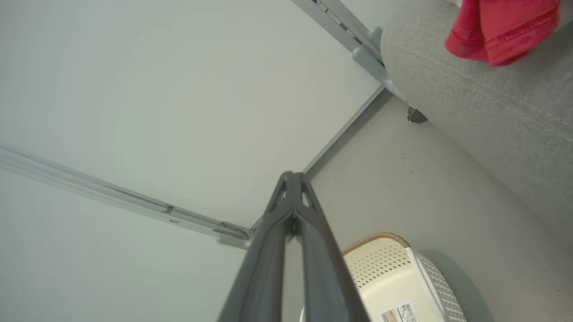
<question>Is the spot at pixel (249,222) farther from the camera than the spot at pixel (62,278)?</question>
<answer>yep</answer>
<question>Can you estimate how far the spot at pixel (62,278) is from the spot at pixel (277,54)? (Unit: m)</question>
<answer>0.947 metres</answer>
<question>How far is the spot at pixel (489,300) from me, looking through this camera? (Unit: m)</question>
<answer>0.366 metres</answer>
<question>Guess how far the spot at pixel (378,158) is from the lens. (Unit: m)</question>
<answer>0.729 metres</answer>
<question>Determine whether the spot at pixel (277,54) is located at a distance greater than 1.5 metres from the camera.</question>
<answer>nope</answer>
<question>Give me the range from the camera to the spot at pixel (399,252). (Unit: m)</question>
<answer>0.458 metres</answer>
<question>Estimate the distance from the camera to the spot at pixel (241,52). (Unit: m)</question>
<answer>0.668 metres</answer>
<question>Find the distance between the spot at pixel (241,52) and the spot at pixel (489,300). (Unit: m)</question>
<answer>0.814 metres</answer>
